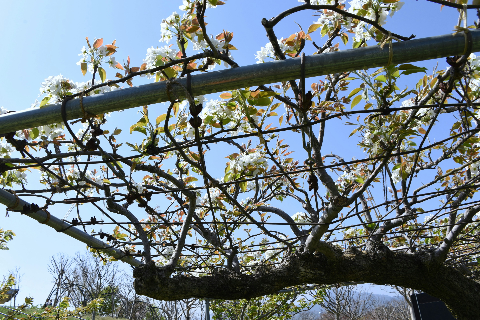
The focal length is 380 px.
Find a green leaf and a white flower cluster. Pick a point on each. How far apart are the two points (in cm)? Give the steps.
Green leaf: pixel (411, 69), depth ≈ 81.8 cm
White flower cluster: pixel (68, 85), depth ≈ 102.4 cm
Difference across the image ≈ 82.6 cm
Depth difference = 102.4 − 81.8 = 20.6 cm
Straight-line distance = √(difference across the image² + depth difference²) = √(82.6² + 20.6²) = 85.1 cm
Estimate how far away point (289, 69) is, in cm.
71.6
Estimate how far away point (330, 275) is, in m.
1.380
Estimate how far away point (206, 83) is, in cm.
72.8
